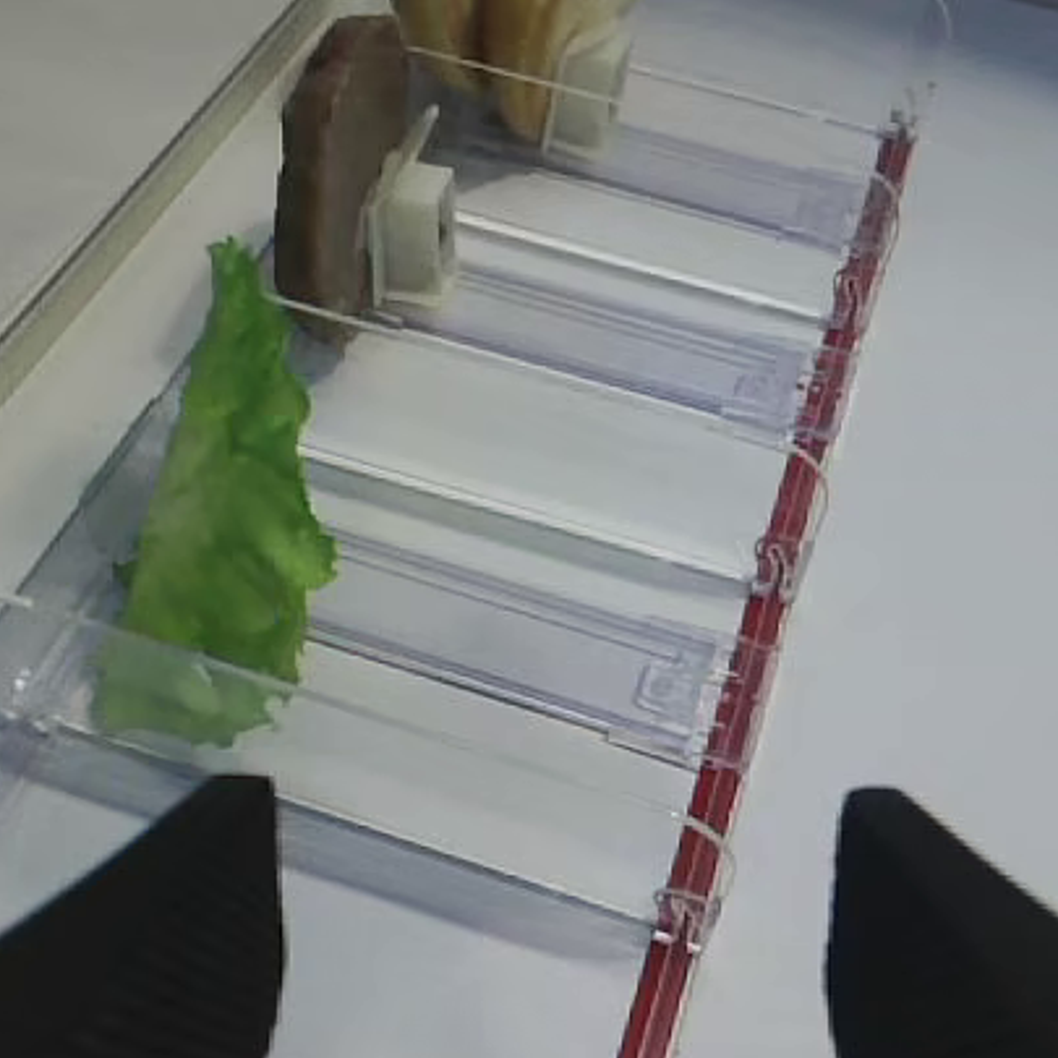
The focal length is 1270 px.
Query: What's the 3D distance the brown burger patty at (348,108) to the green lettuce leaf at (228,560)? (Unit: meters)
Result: Approximately 0.128 m.
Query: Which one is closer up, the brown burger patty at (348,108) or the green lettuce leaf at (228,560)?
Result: I'd say the green lettuce leaf.
